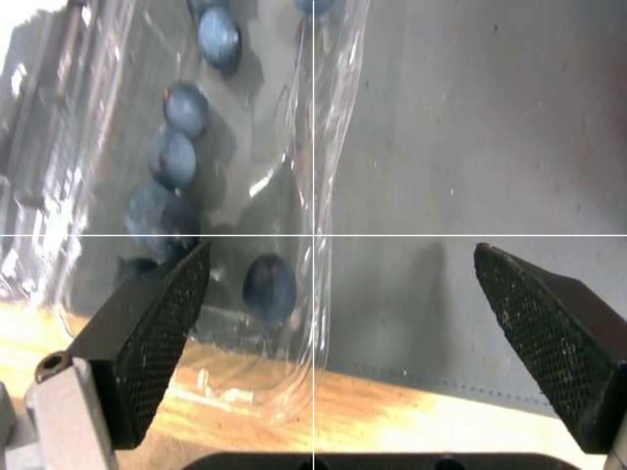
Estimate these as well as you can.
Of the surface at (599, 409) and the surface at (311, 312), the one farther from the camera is the surface at (311, 312).
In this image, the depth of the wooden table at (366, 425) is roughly 13.4 cm.
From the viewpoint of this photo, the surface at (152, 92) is 15.0 cm away.
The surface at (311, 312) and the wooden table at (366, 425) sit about 4.2 cm from each other.
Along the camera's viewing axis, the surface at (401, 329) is 13.9 cm out.
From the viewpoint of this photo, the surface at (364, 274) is 14.3 cm away.
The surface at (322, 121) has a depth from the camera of 15.4 cm.
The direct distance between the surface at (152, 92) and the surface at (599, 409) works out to 18.1 cm.
